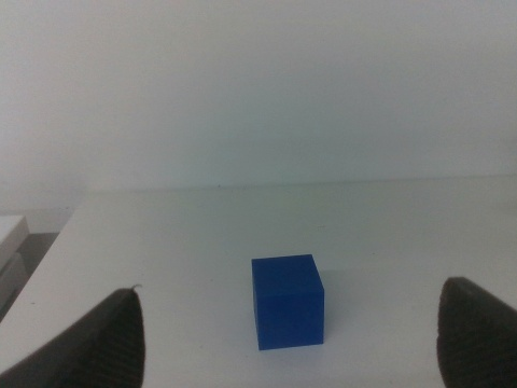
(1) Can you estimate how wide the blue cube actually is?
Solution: Somewhere near 2 inches.
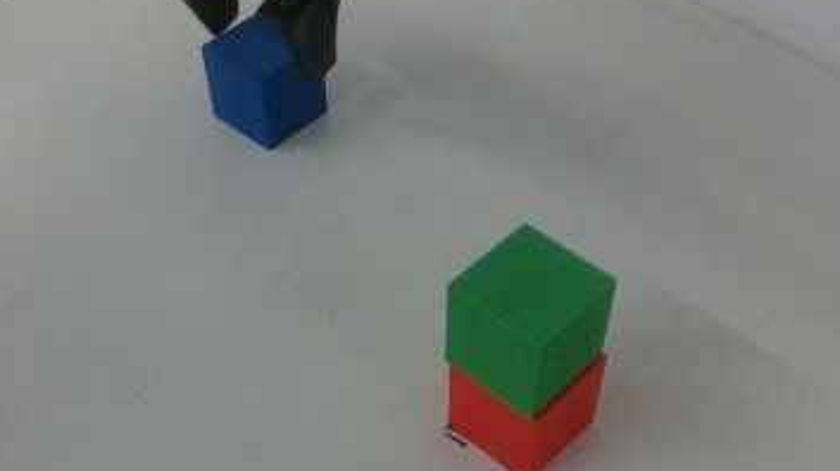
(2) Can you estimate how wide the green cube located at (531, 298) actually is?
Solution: Somewhere near 3 inches.
